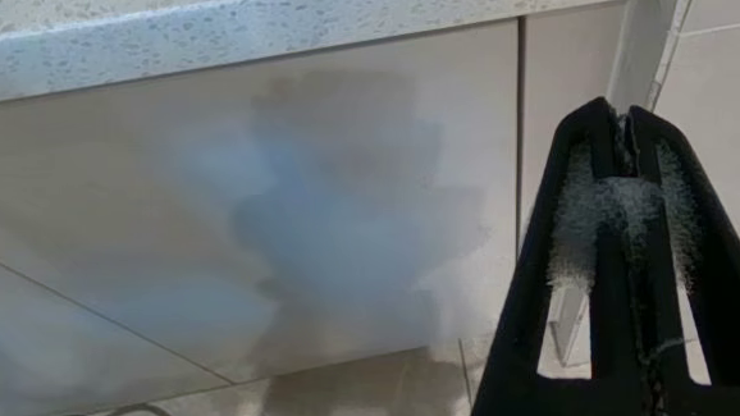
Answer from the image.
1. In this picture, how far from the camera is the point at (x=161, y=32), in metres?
Approx. 0.323 metres
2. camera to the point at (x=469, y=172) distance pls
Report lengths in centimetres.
Approx. 52.4 centimetres
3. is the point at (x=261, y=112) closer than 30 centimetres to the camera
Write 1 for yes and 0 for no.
0
